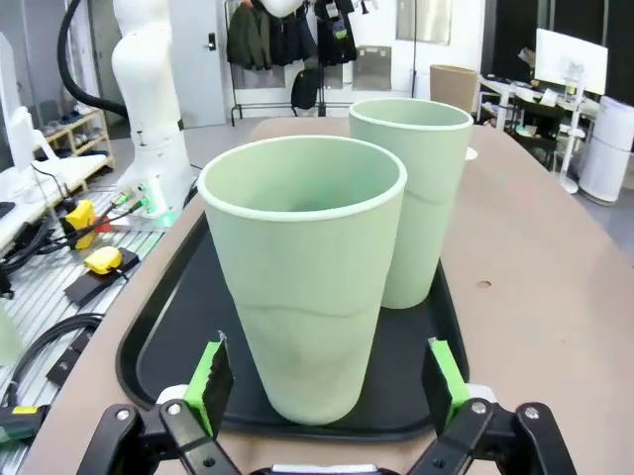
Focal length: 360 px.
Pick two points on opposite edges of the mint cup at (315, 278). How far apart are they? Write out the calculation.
Physical size ~ 7.0 cm
Edges: (220, 261), (382, 291)
Size in pixels = sqrt((382 - 220)**2 + (291 - 261)**2) = 165 px
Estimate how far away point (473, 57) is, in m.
3.339
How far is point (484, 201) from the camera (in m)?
0.461
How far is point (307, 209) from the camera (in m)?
0.200
